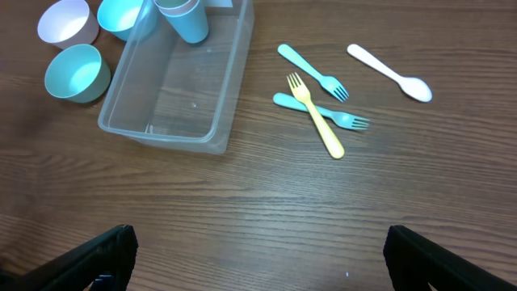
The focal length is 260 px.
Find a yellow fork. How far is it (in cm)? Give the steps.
Position in the image: (314, 115)
Edges: (290, 74), (341, 158)
Span in the image = √((341 − 290)² + (158 − 74)²) = 98 px
Real span ≈ 16.7 cm
Depth = focal length × real span / span in the image = 260 × 16.7 / 98 = 44.3 cm
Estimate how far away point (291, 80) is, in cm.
44.8
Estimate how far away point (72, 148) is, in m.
0.50
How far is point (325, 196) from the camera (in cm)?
39.1
